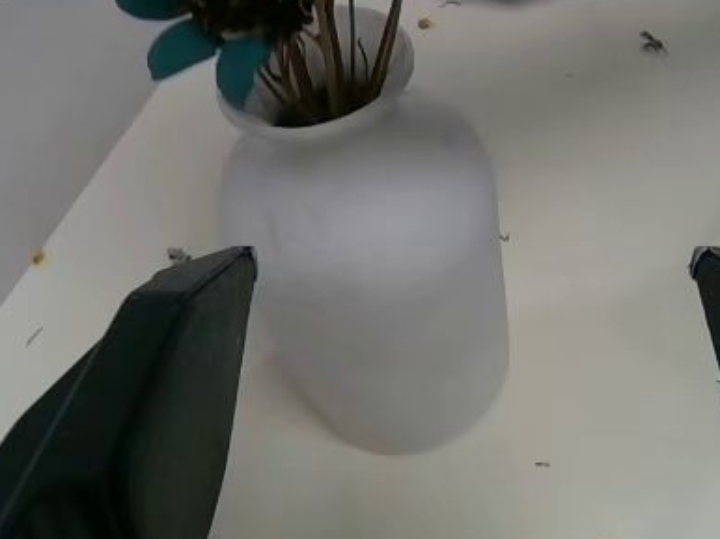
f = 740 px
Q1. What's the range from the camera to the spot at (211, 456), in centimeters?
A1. I'd estimate 8.4 centimeters.

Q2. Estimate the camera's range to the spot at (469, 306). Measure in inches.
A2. Around 7.9 inches.

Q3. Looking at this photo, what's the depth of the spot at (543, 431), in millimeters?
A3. 244 millimeters.

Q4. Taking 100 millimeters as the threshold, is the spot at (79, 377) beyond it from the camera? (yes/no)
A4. no

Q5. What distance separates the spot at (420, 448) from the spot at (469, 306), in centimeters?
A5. Straight line: 6.7 centimeters.

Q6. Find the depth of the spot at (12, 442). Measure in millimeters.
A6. Roughly 66 millimeters.

